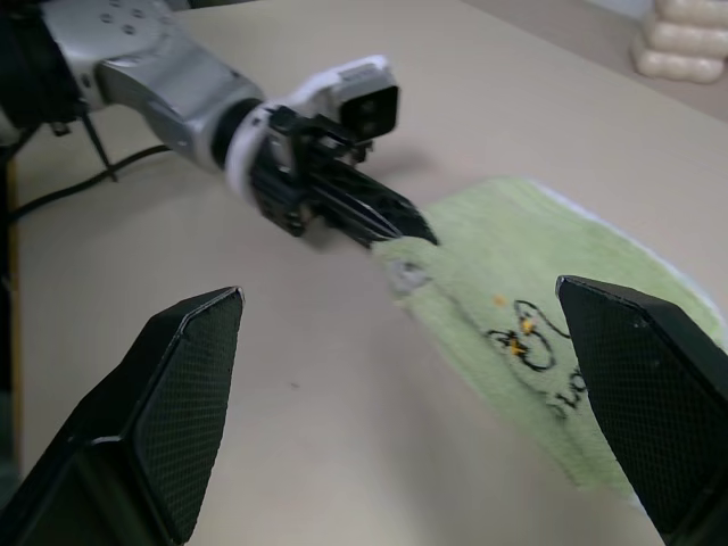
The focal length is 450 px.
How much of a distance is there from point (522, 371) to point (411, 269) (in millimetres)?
75

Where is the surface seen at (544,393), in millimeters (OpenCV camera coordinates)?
(88, 57, 212)

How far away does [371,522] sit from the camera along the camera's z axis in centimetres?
17.8

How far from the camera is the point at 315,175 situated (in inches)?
9.63

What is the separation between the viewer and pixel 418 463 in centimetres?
19.4

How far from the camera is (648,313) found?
0.073 metres

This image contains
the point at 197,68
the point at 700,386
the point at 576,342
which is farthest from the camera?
the point at 197,68

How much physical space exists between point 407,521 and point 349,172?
17.1cm

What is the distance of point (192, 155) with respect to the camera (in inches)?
10.45

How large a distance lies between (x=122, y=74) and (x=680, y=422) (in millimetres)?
283

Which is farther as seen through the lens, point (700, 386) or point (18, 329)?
point (18, 329)

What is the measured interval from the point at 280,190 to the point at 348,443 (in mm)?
133

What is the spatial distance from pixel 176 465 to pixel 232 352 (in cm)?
3.0

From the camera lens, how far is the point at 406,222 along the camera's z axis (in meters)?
0.236

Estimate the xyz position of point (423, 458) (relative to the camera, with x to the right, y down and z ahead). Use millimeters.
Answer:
(29, 81, 196)

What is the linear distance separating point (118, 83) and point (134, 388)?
0.248 metres

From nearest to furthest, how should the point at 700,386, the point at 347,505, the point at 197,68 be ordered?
1. the point at 700,386
2. the point at 347,505
3. the point at 197,68

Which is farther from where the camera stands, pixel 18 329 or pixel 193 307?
pixel 18 329

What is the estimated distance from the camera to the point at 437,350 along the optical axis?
0.232m

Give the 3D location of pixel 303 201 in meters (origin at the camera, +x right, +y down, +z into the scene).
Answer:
(-0.030, -0.039, 0.246)

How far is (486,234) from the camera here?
27.7 cm

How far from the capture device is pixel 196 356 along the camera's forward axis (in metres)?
0.074

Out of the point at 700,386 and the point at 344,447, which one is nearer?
the point at 700,386
